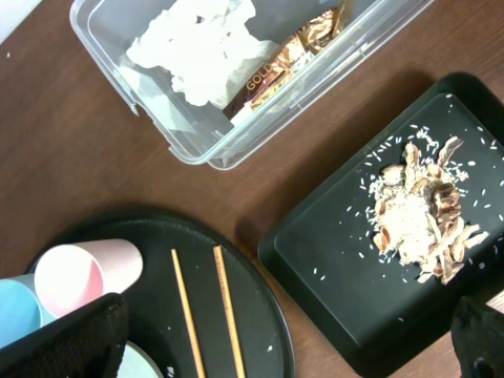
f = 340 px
need the TCP aimed at the black rectangular tray at (380,314), camera frame up or down?
Down in the wrist-cam view.

Estimate the vertical offset, in the gripper frame, from the end-effector axis to the blue cup at (12,314).
Roughly 21.0 cm down.

Is the gripper going to be short of the black rectangular tray at (380,314) even after moving 42 cm in the direction it points? (yes/no)
no

From the wrist camera, does the pink cup at (88,269) show up left or right of the gripper?
Left, that's it.

In gripper-forward terms, how far away is the blue cup at (12,314) from the tips?
It's 20.6 cm.

Current distance from fingertips to the round black tray at (159,231)?
34.0 cm away.

For alignment with the blue cup at (12,314), is a left correction of the hand required? (yes/no)
yes

How far forward of the tool tip is the pink cup at (88,269), along the tool axis?
The pink cup at (88,269) is 21.1 cm ahead.

